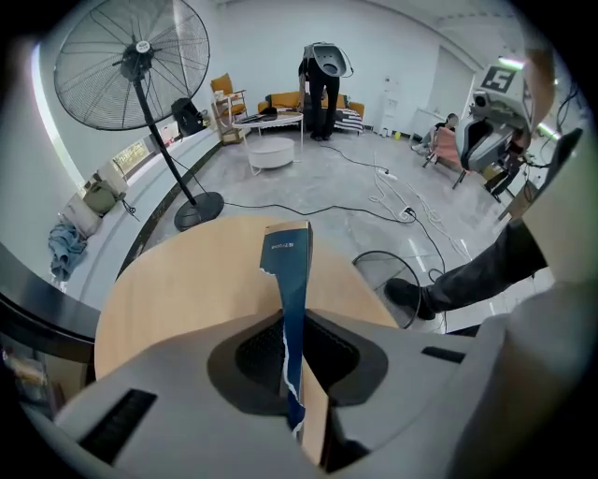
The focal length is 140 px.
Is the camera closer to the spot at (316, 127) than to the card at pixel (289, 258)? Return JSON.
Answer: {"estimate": false}
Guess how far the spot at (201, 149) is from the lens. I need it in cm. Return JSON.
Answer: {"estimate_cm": 140.2}
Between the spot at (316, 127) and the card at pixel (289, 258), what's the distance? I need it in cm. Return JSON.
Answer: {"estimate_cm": 232.4}
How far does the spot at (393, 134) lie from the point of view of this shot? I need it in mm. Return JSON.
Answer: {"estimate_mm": 2379}
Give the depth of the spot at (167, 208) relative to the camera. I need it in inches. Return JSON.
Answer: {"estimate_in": 39.8}
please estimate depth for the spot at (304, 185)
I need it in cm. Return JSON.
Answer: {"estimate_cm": 107.5}
